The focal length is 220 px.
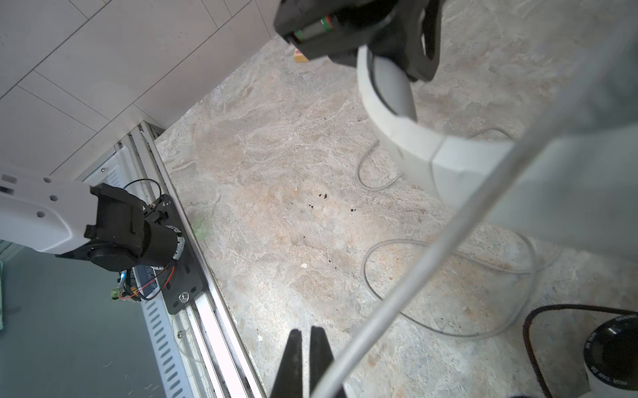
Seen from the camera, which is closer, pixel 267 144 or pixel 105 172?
pixel 267 144

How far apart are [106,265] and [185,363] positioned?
0.554ft

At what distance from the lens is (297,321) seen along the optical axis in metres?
0.30

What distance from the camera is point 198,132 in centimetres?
46.1

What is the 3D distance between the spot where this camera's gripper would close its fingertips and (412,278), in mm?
53

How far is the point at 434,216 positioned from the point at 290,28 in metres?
0.27

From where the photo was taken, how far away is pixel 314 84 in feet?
1.36

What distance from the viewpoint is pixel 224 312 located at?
0.33m

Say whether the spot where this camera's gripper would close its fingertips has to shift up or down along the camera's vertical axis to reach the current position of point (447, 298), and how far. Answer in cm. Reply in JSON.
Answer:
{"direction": "down", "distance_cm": 4.4}

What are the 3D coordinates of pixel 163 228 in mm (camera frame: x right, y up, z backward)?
(-228, -20, -356)

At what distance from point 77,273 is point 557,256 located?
749 millimetres

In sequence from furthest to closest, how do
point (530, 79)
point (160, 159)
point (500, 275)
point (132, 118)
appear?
point (132, 118), point (160, 159), point (530, 79), point (500, 275)

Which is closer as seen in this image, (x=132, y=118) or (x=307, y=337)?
(x=307, y=337)

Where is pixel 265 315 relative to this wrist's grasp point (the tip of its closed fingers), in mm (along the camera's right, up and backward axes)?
(-59, -84, -224)

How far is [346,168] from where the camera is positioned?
0.35m

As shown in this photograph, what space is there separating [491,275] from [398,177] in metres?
0.15

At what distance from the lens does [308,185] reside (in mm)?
358

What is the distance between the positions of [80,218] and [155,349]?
224 mm

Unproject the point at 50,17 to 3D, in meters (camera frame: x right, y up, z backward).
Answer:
(-0.395, 0.286, -0.347)

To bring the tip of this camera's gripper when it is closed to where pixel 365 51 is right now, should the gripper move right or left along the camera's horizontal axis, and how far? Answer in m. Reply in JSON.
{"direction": "right", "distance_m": 0.028}

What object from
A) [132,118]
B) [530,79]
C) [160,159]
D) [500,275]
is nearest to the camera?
[500,275]

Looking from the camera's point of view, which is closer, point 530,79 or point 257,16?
point 530,79

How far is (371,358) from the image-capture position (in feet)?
0.88

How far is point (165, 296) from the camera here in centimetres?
35.8

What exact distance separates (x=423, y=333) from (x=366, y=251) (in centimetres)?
10.8

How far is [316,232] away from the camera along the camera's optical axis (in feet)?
1.09

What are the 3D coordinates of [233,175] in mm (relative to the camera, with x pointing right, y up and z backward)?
(-134, 65, -405)
